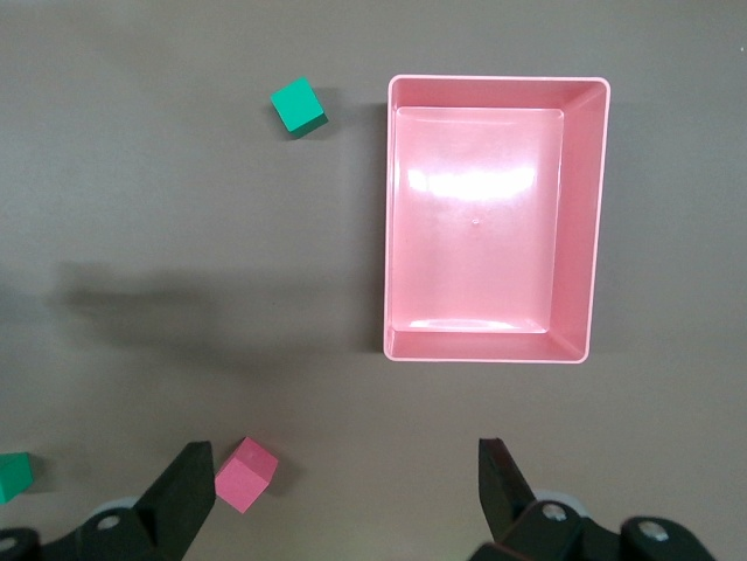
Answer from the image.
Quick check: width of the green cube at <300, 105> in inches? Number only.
2.0
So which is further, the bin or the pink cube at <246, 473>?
pink cube
